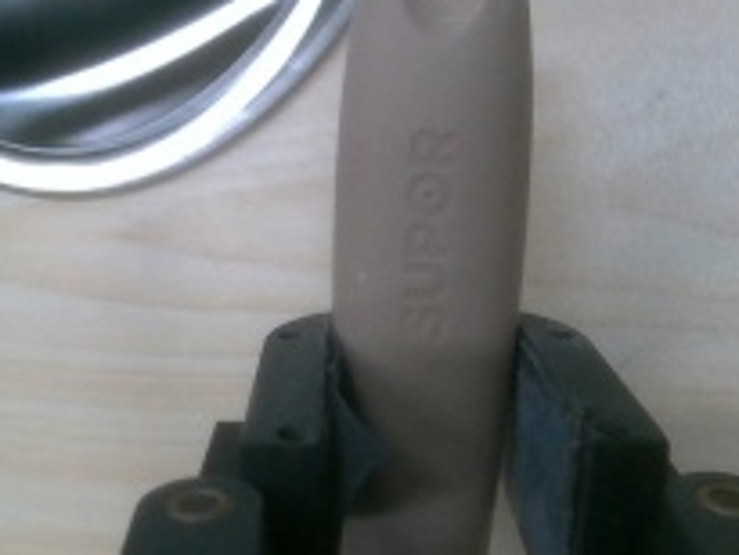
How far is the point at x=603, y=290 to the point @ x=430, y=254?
approximately 2.2 inches
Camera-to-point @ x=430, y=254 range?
approximately 3.5 inches
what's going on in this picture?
a dark gripper is holding a brownish-grey handle marked supor over a light wood-grain surface, with part of a shiny metal-rimmed round object at the top left.
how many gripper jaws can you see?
there are two gripper jaws.
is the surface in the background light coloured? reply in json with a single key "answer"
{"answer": "yes"}
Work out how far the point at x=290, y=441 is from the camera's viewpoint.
approximately 3.0 inches
